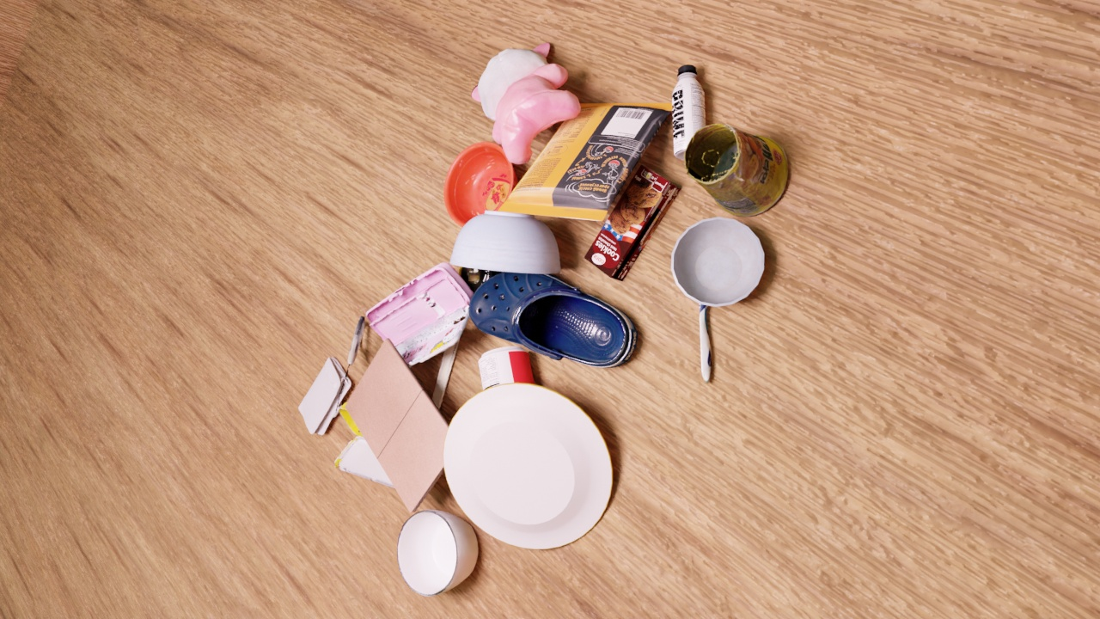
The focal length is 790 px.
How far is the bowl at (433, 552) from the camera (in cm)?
110.9
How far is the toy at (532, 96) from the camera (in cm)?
109.6
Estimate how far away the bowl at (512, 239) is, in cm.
105.0
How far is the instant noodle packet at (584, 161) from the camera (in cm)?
101.8
